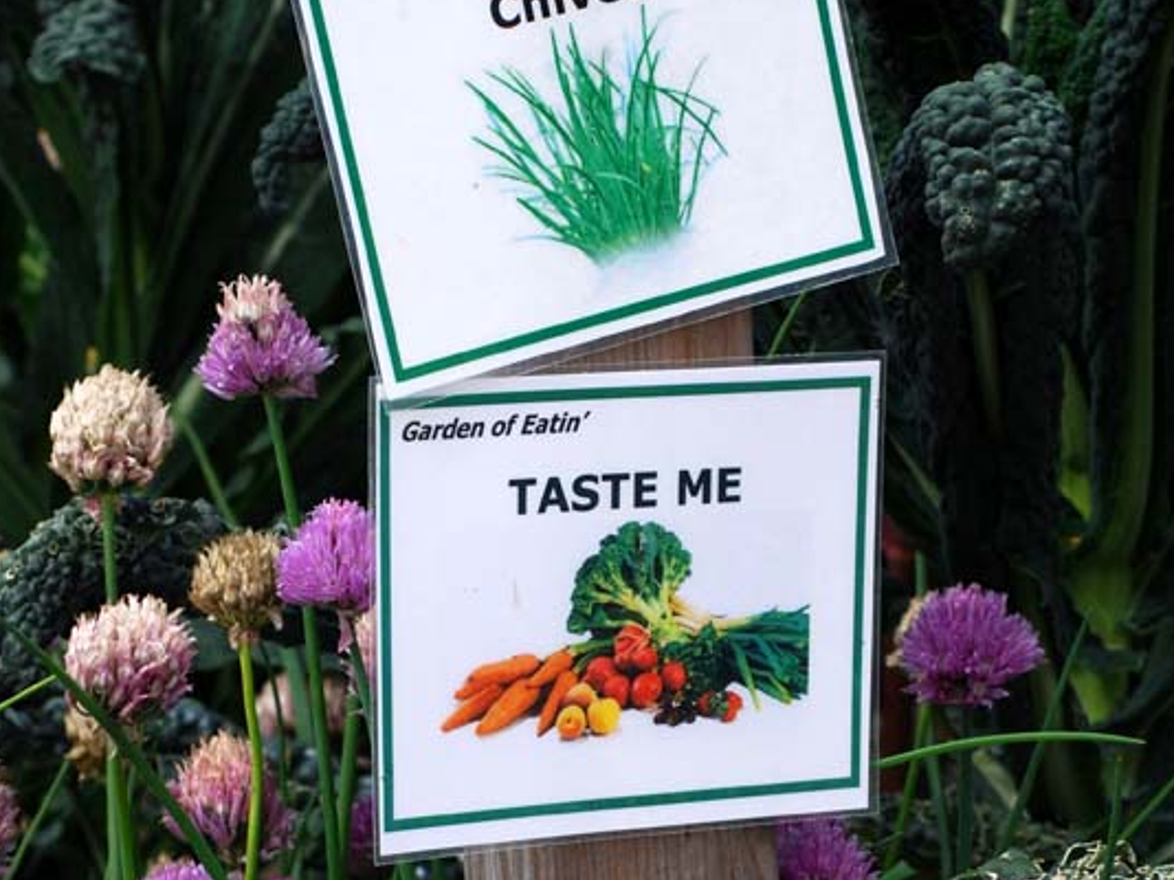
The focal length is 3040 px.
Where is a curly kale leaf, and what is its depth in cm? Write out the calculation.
Position in the image: (992, 298)
Endpoints: (983, 69), (997, 584)
Apparent size = √((997 − 983)² + (584 − 69)²) = 515 px
True size ≈ 16.4 cm
Distance = focal length × true size ÷ apparent size = 3040 × 16.4 ÷ 515 = 96.8 cm
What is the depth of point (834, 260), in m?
0.850
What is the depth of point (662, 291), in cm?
83.7
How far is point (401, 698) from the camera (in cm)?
83.3
